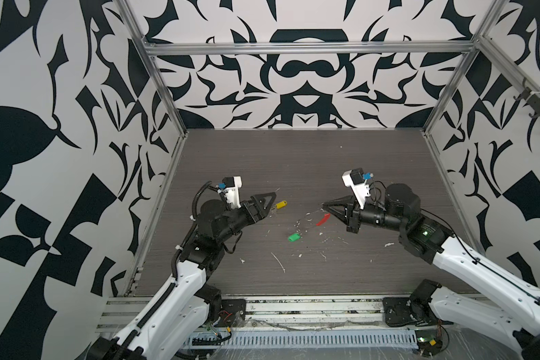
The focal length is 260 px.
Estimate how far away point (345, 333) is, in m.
0.72
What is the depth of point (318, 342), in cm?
70.9
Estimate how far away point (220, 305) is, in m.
0.68
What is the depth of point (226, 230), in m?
0.65
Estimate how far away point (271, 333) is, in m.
0.72
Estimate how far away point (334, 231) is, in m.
0.91
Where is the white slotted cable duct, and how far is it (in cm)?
(360, 339), 71.4 cm
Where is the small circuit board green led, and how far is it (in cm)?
(430, 342), 71.1 cm
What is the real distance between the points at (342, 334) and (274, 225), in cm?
38.6
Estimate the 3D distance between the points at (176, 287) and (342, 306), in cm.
49.1
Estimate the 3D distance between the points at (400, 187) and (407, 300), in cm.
42.4
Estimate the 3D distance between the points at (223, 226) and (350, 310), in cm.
46.4
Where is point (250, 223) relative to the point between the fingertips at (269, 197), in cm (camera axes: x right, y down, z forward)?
-4.5, 6.1, -7.1
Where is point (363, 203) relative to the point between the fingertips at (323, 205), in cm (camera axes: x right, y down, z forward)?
9.1, -1.5, -5.1
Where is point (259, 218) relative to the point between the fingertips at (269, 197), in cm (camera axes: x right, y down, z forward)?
-1.5, 4.0, -9.8
